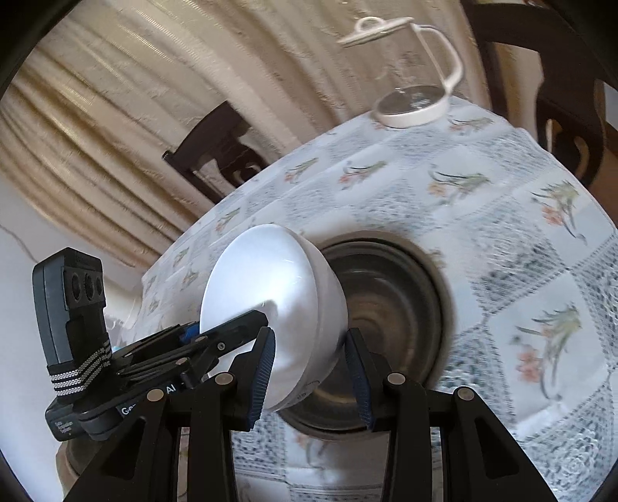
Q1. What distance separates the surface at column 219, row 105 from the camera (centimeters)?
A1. around 57.5 cm

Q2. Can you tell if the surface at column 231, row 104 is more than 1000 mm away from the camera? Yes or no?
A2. no

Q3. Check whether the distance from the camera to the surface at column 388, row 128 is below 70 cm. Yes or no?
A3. yes

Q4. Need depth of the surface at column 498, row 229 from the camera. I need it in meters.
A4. around 0.173 m

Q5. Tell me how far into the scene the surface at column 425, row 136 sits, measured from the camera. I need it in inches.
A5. around 11.4 in

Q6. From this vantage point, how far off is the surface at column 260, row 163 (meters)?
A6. around 0.751 m

